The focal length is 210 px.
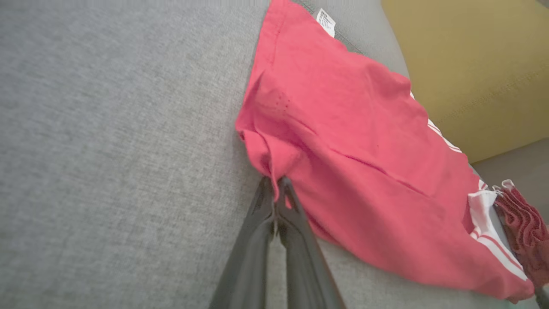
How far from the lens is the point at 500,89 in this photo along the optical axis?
0.468 meters

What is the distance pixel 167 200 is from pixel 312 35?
7.59 inches

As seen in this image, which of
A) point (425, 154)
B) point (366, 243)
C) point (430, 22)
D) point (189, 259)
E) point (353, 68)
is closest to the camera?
point (189, 259)

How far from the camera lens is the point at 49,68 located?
81 mm

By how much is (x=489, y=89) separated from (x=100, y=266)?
747 millimetres

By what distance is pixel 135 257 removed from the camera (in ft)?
0.248

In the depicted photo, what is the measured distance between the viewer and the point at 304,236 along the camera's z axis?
0.224ft

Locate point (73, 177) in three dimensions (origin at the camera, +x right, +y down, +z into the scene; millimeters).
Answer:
(-73, 5, 73)

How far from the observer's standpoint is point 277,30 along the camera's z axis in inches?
7.09

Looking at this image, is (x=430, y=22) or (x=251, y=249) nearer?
(x=251, y=249)

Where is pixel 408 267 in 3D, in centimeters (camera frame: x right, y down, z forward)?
(8.4, 6.5, 12.8)

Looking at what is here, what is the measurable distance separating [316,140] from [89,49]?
0.116 meters

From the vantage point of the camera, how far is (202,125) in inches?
4.27

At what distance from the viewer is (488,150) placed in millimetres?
616

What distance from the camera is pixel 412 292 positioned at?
0.150 meters

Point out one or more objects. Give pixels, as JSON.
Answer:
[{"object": "shirt", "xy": [343, 141]}]

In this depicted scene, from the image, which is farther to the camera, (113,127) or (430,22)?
(430,22)

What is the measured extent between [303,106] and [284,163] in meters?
0.070
